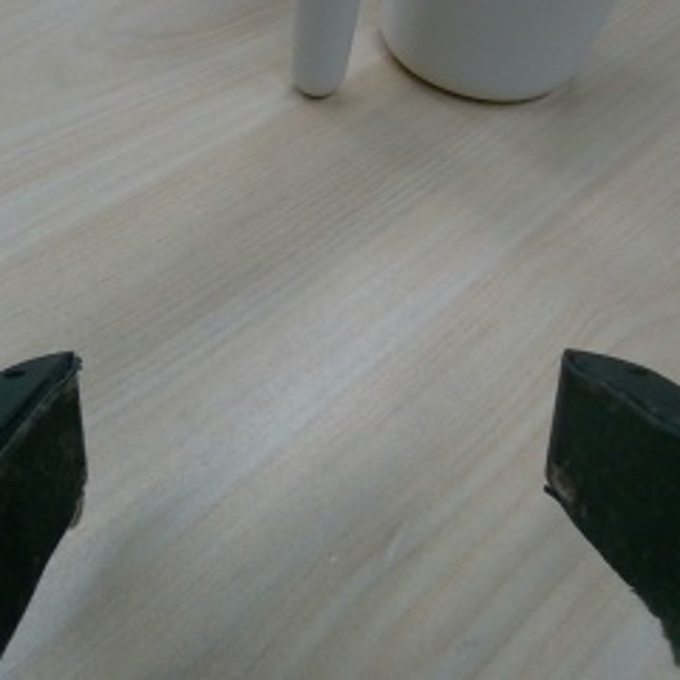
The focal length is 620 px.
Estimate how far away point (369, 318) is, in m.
0.153
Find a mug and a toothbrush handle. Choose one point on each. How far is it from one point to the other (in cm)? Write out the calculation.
Mug: at (497, 49), depth ≈ 18.7 cm
Toothbrush handle: at (321, 60), depth ≈ 18.6 cm
Difference across the image ≈ 5.4 cm
Depth difference = 18.7 - 18.6 = 0.1 cm
Distance = sqrt(difference across the image^2 + depth difference^2) = sqrt(5.4^2 + 0.1^2) = 5.4 cm
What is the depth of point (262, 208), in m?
0.170
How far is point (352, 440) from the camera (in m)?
0.135
